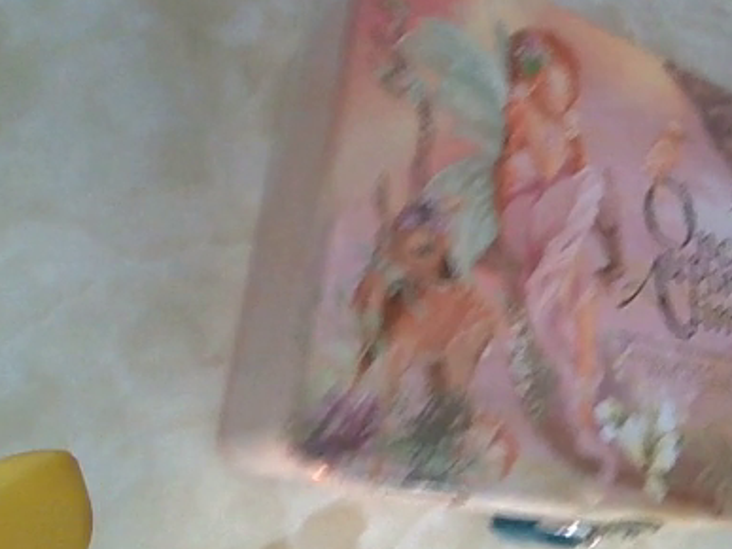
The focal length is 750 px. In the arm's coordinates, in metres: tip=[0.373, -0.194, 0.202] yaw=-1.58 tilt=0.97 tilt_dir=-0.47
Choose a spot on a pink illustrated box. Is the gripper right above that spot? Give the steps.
Pink illustrated box: at (545, 292)
Where the gripper would land: (141, 505)
Error right in the picture ~ 0.096 m
Error up in the picture ~ 0.066 m
Picture right, in the arm's axes = (cos(yaw), sin(yaw)) = (cos(-1.58), sin(-1.58)) = (-0.009, -1.000)
Picture up, in the arm's axes = (-sin(yaw), cos(yaw)) = (1.000, -0.009)
Move = error right * picture right + error up * picture up = 0.096 * (-0.009, -1.000) + 0.066 * (1.000, -0.009) = (0.065, -0.097) m
Target = tip + move = (0.373, -0.194) + (0.065, -0.097) = (0.438, -0.291) m
Distance to move = sqrt(0.065**2 + (-0.097)**2) = 0.117 m
Lined up (within 0.02 m)? 0.117 >= 0.02, so no
